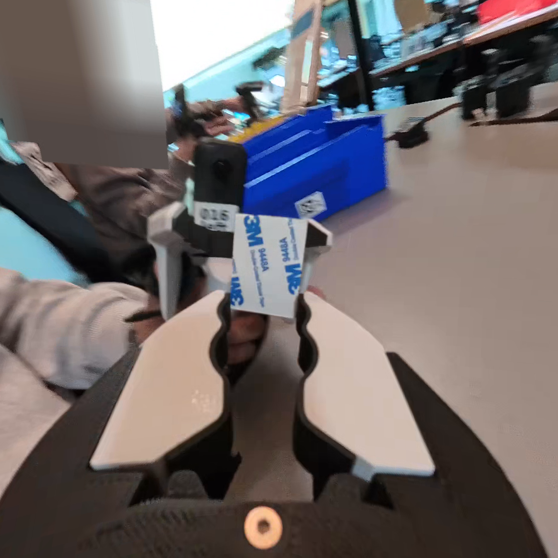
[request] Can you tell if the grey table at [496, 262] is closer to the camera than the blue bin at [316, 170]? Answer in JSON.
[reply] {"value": true}
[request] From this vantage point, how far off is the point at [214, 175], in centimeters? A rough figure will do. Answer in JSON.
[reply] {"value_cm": 27}
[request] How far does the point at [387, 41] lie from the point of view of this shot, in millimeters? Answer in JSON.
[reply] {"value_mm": 5487}
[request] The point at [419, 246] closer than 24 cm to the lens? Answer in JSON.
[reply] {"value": false}
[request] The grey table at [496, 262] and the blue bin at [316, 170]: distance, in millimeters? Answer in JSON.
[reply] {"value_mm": 276}
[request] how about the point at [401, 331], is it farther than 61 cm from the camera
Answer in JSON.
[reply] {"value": false}
